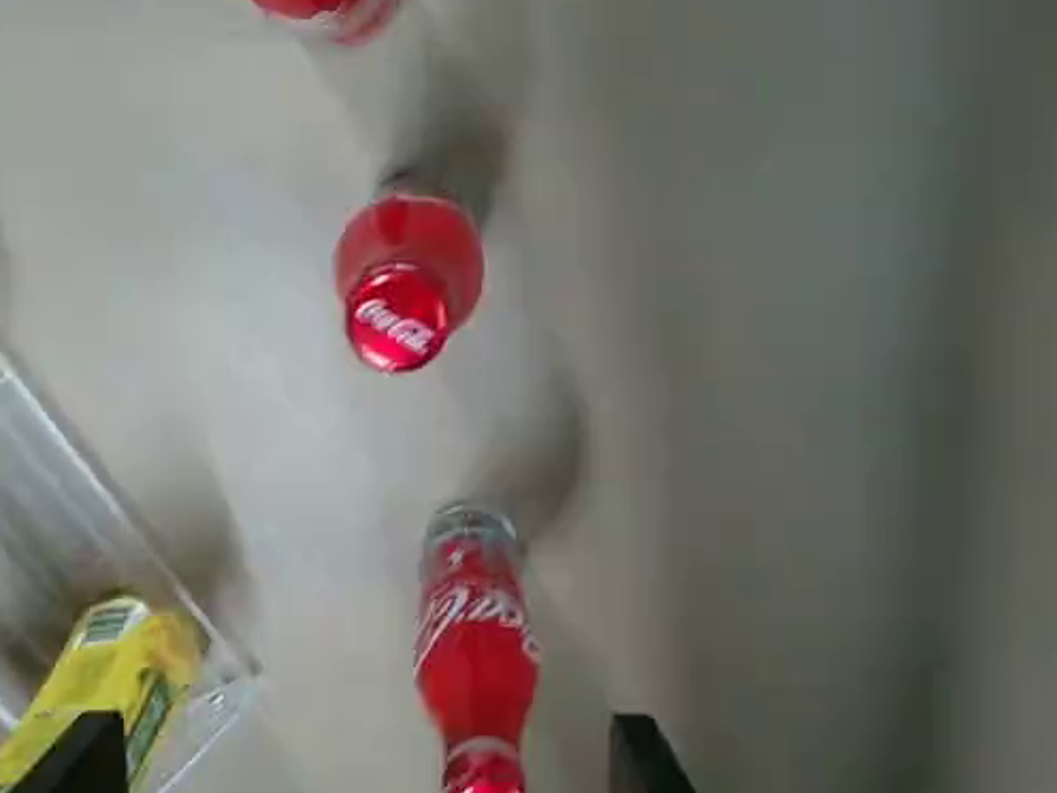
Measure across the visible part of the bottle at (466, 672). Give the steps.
Actual span ~ 4.8 cm
Edge pixels: (416, 672), (535, 672)
Span in pixels = 535 - 416 = 119 px
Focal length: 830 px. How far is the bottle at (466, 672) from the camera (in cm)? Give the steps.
Depth = focal length * actual span / span in pixels = 830 * 4.8 / 119 = 33.5 cm
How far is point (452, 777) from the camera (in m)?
0.28
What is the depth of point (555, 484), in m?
0.43
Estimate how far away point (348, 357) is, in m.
0.41
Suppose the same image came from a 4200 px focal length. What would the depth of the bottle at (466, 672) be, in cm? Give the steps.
Depth = focal length * actual span / span in pixels = 4200 * 4.8 / 119 = 169.4 cm
